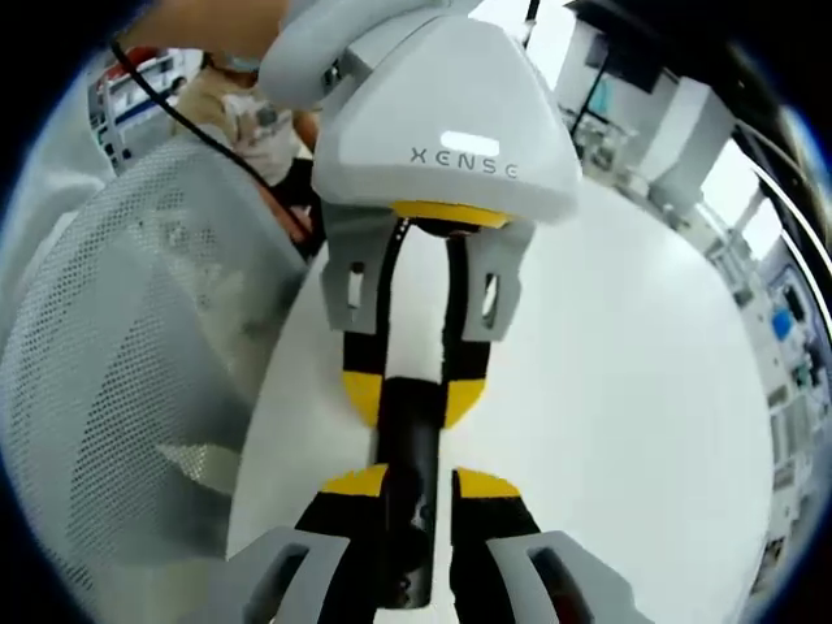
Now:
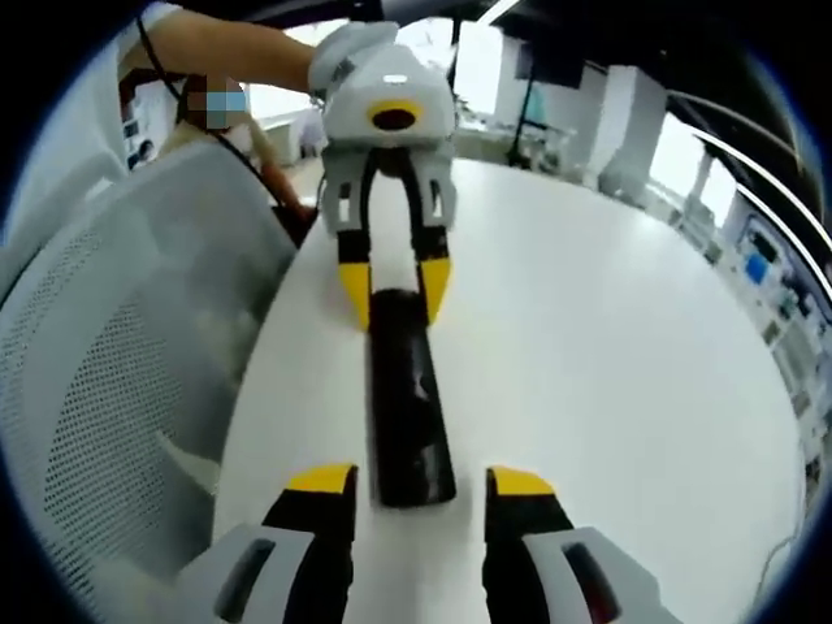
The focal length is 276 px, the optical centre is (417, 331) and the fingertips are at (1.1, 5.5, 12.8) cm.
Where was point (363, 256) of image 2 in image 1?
[374, 361]
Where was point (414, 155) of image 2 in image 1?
[470, 237]
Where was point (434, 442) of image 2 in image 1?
[422, 566]
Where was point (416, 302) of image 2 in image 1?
[434, 400]
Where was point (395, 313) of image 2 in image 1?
[409, 415]
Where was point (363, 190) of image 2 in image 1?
[384, 272]
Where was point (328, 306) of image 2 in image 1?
[332, 383]
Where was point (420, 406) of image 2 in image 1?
[415, 533]
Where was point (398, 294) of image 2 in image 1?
[416, 385]
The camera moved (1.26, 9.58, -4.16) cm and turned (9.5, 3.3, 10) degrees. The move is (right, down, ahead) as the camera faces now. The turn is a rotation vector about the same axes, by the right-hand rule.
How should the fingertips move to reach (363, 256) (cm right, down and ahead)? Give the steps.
Match in image 1: (374, 361)
Lens distortion: small
With the camera's turn undone = (374, 361) rotated by (-9.5, -3.3, -10) degrees = (366, 418)
Parallax in y = 418 − 256 = 162 px
Pixels from centre = 418 − 331 = 87 px
Depth = (focal length × move down − pixels from centre × move ahead) / parallax = (276 × 9.58 − 87 × (-4.16)) / 162 = (2644.08 − (-361.92)) / 162 = 3006 / 162 = 18.6 cm
Right of the camera ≈ -3.8 cm
Down from the camera ≈ -5.2 cm
From the fingertips = (right, down, depth) − fingertips = (-3.8, -5.2, 18.6) − (1.1, 5.5, 12.8) = (-4.9, -10.7, 5.8) cm
Would closing now pinch that exact spot? no
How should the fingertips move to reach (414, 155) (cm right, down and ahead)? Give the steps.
Match in image 1: (470, 237)
Lens distortion: too large to triangulate
Depth by eye ≈ 16.3 cm
Right of the camera ≈ -0.2 cm
Down from the camera ≈ -12.3 cm
From the fingertips = (right, down, depth) − fingertips = (-0.2, -12.3, 16.3) − (1.1, 5.5, 12.8) = (-1.3, -17.8, 3.5) cm
Would closing now pinch that exact spot? no
